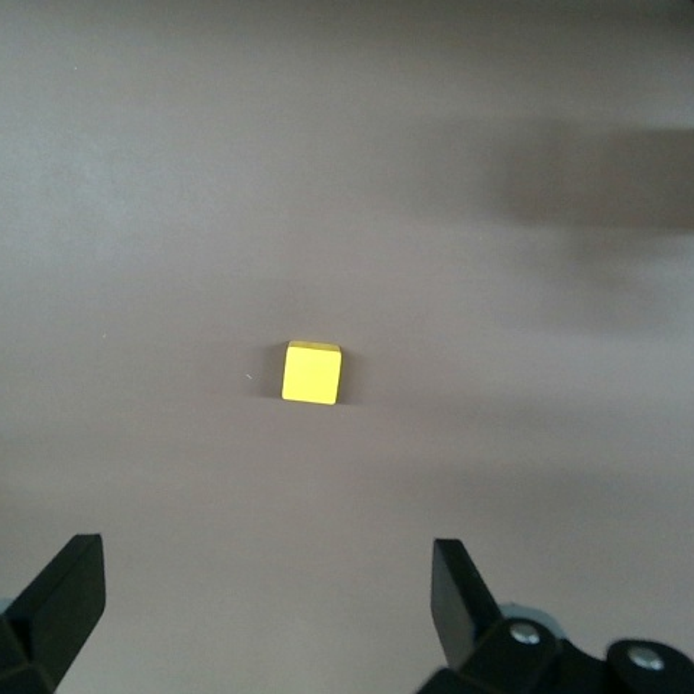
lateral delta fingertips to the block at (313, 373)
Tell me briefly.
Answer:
Roughly 1.7cm to the right.
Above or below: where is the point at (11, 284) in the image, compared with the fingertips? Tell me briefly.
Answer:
In the image, the point at (11, 284) is above the fingertips.
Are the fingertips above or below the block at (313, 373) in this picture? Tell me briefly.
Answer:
In the picture, the fingertips are below the block at (313, 373).
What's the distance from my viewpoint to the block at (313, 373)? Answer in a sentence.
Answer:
I'd estimate 50.7cm.
